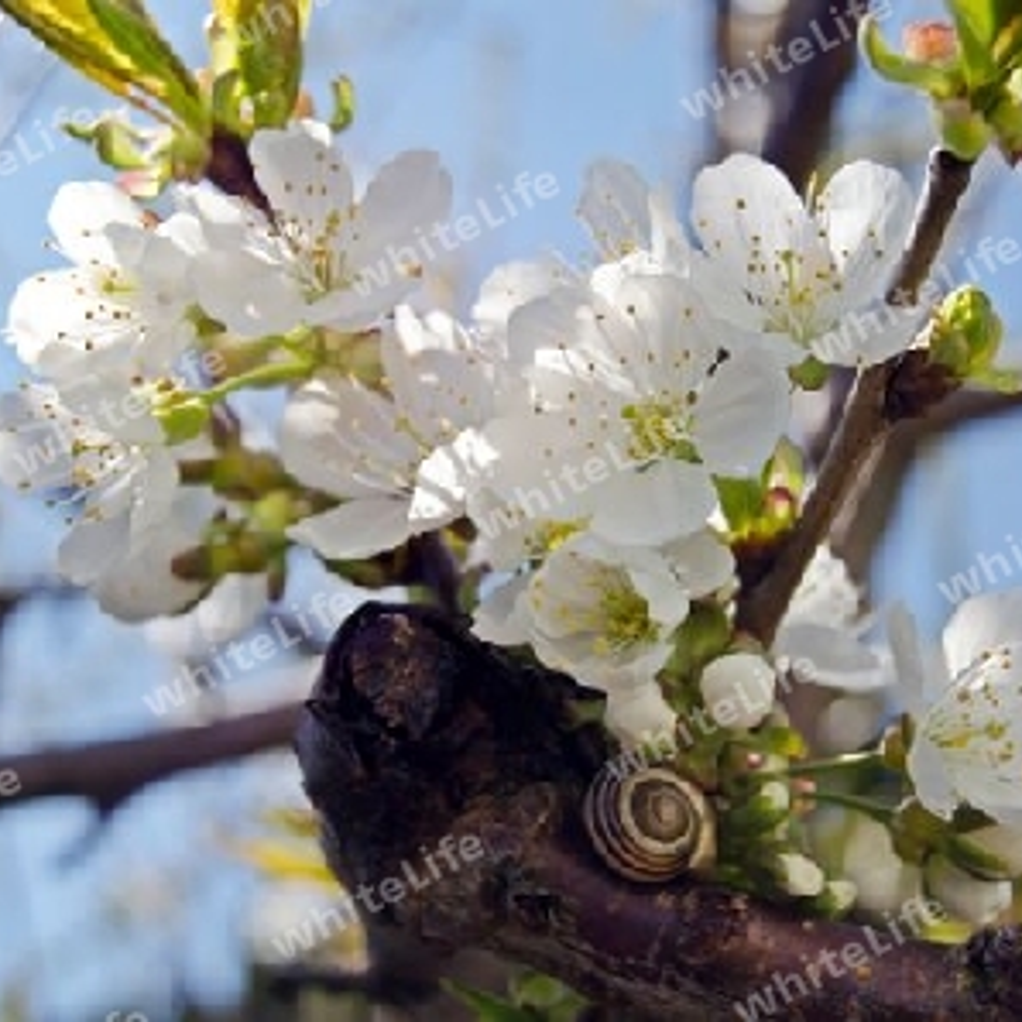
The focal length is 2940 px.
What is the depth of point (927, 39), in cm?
30.9
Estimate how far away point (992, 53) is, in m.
0.302
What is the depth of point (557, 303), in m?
0.318
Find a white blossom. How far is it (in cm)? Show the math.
Location: (632, 409)
Edge pixels: (485, 430), (787, 392)
Span in pixels = √((787 - 485)² + (430 - 392)²) = 304 px
Real span ≈ 3.3 cm
Depth = focal length × real span / span in pixels = 2940 × 3.3 / 304 = 31.9 cm
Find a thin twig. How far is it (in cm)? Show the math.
Location: (859, 413)
Edge pixels: (763, 639), (958, 159)
Span in pixels = √((958 - 763)² + (639 - 159)²) = 518 px
Real span ≈ 5.5 cm
Depth = focal length × real span / span in pixels = 2940 × 5.5 / 518 = 31.2 cm
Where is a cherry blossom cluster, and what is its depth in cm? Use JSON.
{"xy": [516, 440], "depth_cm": 31.4}
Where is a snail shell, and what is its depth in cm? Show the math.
Location: (649, 824)
Edge pixels: (584, 800), (715, 845)
Span in pixels = √((715 - 584)² + (845 - 800)²) = 139 px
Real span ≈ 1.4 cm
Depth = focal length × real span / span in pixels = 2940 × 1.4 / 139 = 29.6 cm
